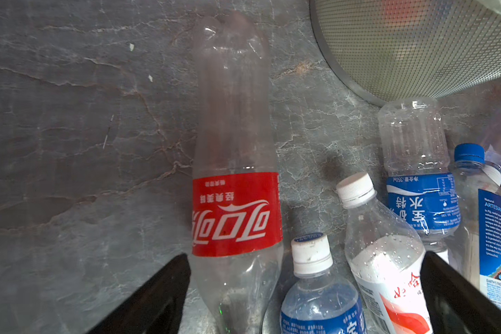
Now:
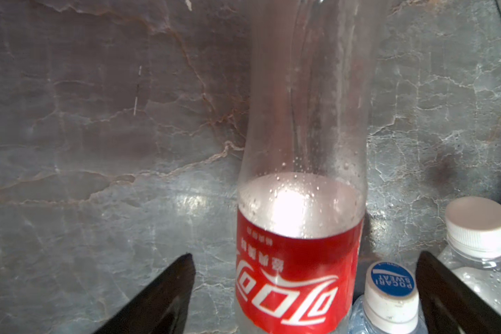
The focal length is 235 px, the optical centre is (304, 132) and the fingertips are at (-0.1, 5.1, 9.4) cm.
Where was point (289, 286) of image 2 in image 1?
[239, 209]
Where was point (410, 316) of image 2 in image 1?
[324, 255]
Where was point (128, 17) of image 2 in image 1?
[107, 87]
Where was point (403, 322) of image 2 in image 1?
[320, 260]
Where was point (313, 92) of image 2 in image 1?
[237, 113]
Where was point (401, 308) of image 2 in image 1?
[314, 247]
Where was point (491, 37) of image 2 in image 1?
[336, 87]
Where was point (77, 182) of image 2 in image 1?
[42, 208]
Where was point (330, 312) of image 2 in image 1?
[267, 229]
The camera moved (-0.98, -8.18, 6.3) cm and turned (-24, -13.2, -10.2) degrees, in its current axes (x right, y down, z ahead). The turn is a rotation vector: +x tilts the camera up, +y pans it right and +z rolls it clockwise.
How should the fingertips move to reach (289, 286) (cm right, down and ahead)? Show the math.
Match in image 1: (239, 209)
Lens distortion: small
Corrected for the turn = (239, 209) rotated by (24, 13.2, 10.2) degrees = (293, 100)
Parallax in y = 100 - 286 = -186 px
Pixels from centre = 100 - 132 = -32 px
Depth = (focal length · move down - pixels from centre · move ahead) / parallax = (235 · (-8.18) - (-32) · 6.3) / (-186) = (-1922.3 - (-201.6)) / (-186) = -1720.7 / (-186) = 9.3 cm
Right of the camera ≈ -0.6 cm
Down from the camera ≈ 5.7 cm
Offset = (right, down, depth) - fingertips = (-0.6, 5.7, 9.3) - (-0.1, 5.1, 9.4) = (-0.5, 0.6, -0.1) cm
Would closing now pinch that exact spot? yes
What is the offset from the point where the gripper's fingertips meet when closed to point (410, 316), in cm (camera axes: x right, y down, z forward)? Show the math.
Match in image 1: (324, 255)
Lens distortion: small
Corrected for the turn = (324, 255) rotated by (24, 13.2, 10.2) degrees = (363, 155)
Parallax in y = 155 - 316 = -161 px
Pixels from centre = 155 - 132 = 23 px
Depth = (focal length · move down - pixels from centre · move ahead) / parallax = (235 · (-8.18) - 23 · 6.3) / (-161) = (-1922.3 - 144.9) / (-161) = -2067.2 / (-161) = 12.8 cm
Right of the camera ≈ 5.8 cm
Down from the camera ≈ 9.4 cm
Offset = (right, down, depth) - fingertips = (5.8, 9.4, 12.8) - (-0.1, 5.1, 9.4) = (5.9, 4.3, 3.4) cm
Would closing now pinch that exact spot? no
